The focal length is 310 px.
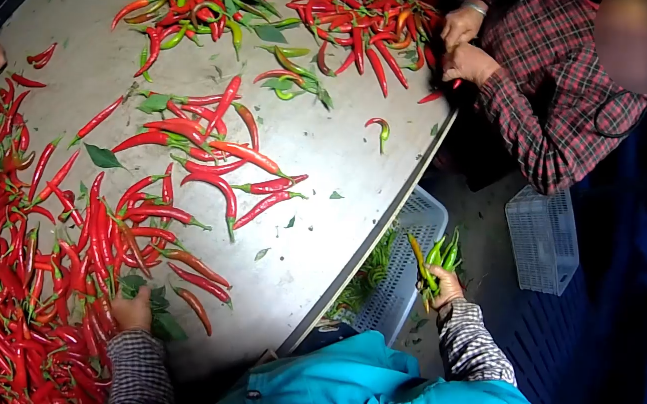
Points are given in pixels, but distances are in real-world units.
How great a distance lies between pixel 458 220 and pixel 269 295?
1289mm

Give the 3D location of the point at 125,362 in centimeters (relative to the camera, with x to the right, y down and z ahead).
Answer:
(-26.9, 22.3, 32.0)

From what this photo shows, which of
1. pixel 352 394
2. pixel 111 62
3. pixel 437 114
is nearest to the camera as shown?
pixel 352 394

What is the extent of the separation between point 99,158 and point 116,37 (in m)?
0.288

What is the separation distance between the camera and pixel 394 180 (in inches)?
24.06

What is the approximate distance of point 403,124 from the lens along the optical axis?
2.065 feet

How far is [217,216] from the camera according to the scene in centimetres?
52.2

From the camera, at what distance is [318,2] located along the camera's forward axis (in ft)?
1.940

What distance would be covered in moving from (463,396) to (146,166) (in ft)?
1.881

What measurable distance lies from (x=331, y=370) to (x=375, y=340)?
10.80 inches

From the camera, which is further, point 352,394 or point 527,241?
point 527,241

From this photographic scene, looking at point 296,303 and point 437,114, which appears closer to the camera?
point 296,303

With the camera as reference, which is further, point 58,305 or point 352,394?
point 58,305

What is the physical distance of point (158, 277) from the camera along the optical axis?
0.485 metres

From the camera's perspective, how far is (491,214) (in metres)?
1.667

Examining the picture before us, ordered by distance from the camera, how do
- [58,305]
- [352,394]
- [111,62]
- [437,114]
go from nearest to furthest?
[352,394] < [58,305] < [111,62] < [437,114]

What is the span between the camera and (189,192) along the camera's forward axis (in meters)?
0.516

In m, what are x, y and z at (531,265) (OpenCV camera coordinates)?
(1.303, 0.360, 1.561)

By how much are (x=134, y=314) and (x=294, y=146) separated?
16.24 inches

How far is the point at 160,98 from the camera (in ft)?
1.619

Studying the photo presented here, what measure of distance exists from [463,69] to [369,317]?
100.8cm

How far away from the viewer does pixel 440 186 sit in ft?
5.131

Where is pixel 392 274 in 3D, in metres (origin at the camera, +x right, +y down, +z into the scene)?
(0.293, 0.296, 1.241)
